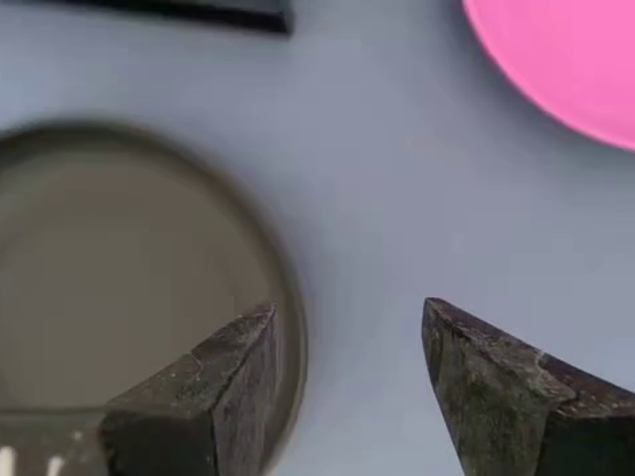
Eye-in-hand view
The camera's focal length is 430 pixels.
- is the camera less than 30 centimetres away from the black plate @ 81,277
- yes
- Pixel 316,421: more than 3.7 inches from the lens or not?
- yes
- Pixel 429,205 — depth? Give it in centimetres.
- 19.7 centimetres
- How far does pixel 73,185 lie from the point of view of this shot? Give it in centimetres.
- 19.7 centimetres
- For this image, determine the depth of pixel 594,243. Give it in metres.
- 0.192 metres
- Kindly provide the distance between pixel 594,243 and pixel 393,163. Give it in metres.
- 0.099 metres
